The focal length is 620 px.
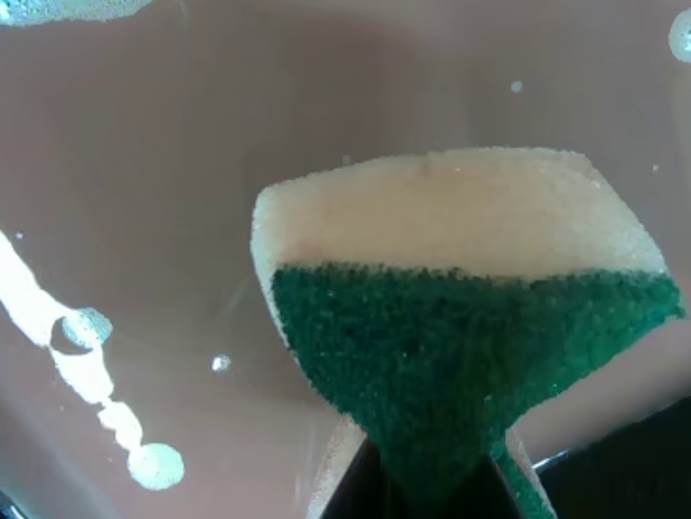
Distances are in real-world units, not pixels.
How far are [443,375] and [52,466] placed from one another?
139mm

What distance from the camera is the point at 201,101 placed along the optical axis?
144 mm

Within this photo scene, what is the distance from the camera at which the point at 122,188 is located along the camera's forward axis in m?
0.150

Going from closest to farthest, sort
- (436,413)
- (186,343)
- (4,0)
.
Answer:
1. (436,413)
2. (4,0)
3. (186,343)

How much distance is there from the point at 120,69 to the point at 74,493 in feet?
0.371

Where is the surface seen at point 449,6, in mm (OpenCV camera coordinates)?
(24, -57, 136)

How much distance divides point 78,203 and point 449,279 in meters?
0.107

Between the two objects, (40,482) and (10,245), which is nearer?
(10,245)

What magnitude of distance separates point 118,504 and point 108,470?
0.011 meters

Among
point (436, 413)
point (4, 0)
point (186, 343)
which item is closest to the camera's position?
point (436, 413)

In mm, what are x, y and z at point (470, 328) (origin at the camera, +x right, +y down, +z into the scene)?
(15, 8, 75)

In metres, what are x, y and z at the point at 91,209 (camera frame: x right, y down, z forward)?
(-0.059, -0.012, 0.152)

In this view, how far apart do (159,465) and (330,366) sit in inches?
4.52

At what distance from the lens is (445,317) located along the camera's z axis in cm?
7.5

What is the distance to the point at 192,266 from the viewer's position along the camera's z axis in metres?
0.156

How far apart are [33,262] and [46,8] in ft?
0.191

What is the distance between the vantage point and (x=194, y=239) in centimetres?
15.4

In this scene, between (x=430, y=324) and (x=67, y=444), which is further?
(x=67, y=444)

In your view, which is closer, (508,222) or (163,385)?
(508,222)

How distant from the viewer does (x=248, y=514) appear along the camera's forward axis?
0.179m

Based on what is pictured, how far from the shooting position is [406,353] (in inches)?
2.97

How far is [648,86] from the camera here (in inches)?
5.54

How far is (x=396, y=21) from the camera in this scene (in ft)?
0.450
